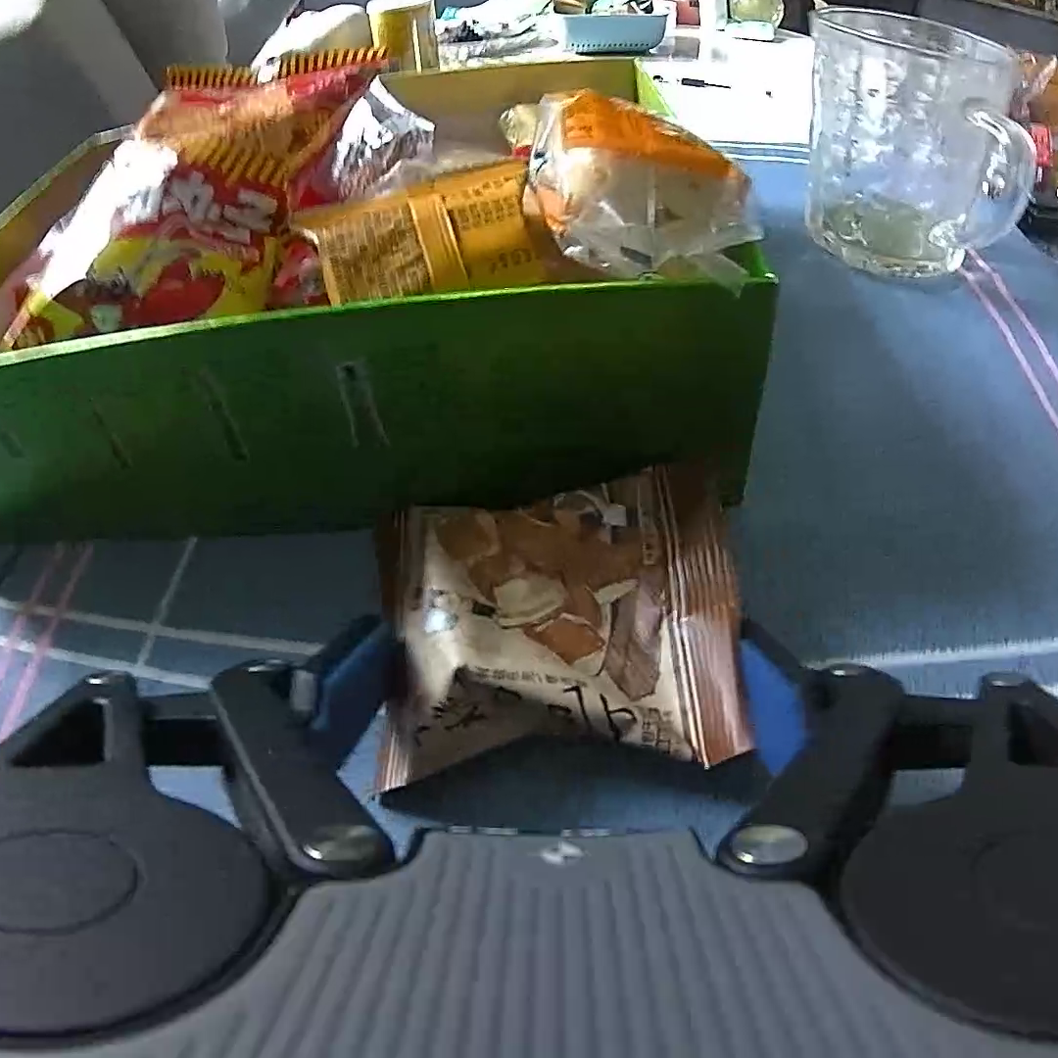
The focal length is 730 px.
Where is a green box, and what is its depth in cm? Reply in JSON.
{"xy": [354, 413], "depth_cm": 15.8}
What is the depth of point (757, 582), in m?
0.168
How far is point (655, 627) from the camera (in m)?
0.128
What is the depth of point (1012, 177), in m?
0.202
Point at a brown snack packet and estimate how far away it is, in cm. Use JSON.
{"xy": [577, 612], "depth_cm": 12.9}
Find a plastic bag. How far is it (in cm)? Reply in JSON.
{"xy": [632, 192], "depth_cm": 14.4}
